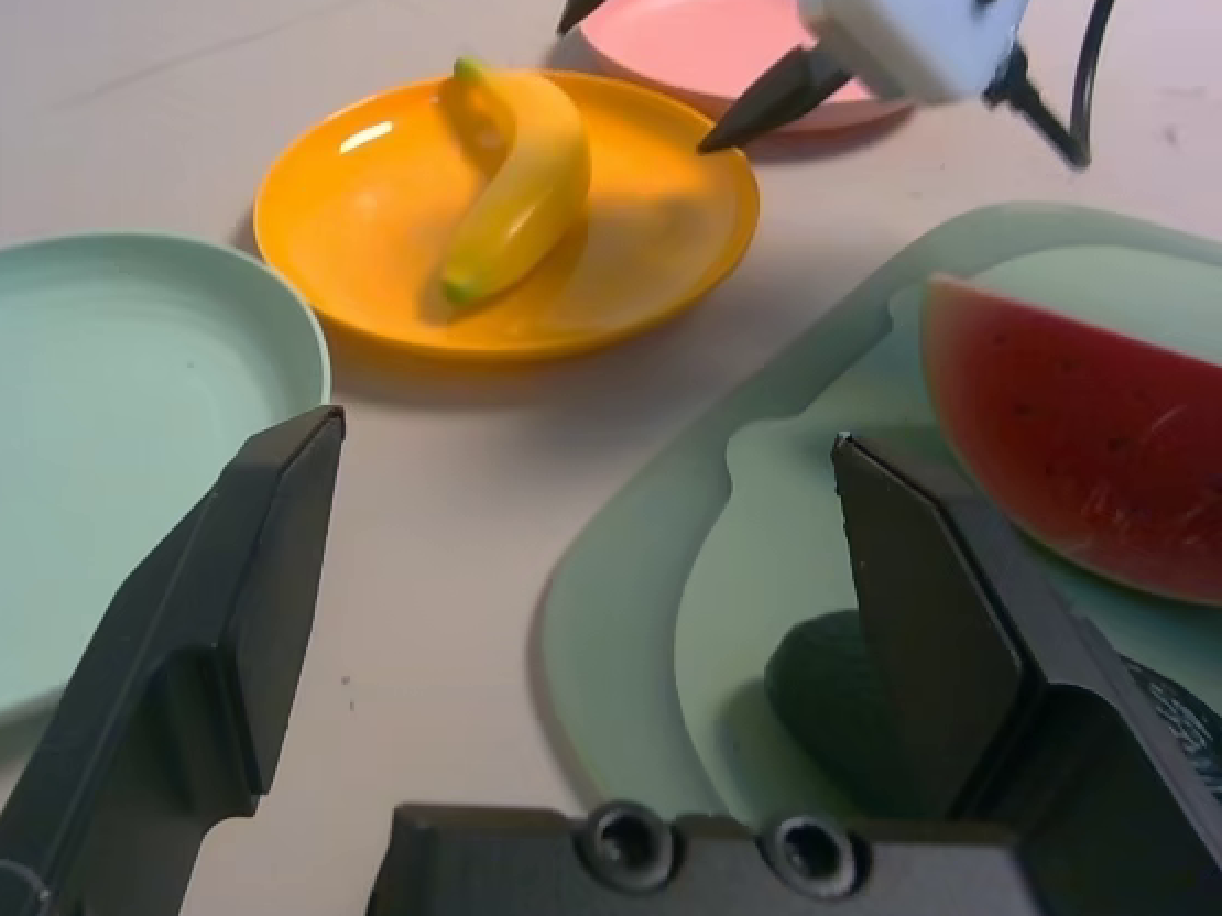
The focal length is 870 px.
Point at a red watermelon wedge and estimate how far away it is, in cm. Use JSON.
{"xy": [1086, 426], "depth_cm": 22.0}
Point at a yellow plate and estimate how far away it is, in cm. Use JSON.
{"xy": [357, 210], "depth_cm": 38.3}
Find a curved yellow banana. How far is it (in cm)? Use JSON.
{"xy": [529, 203], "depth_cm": 33.9}
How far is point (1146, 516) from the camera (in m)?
0.213
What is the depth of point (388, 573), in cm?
26.8
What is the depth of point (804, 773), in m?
0.210
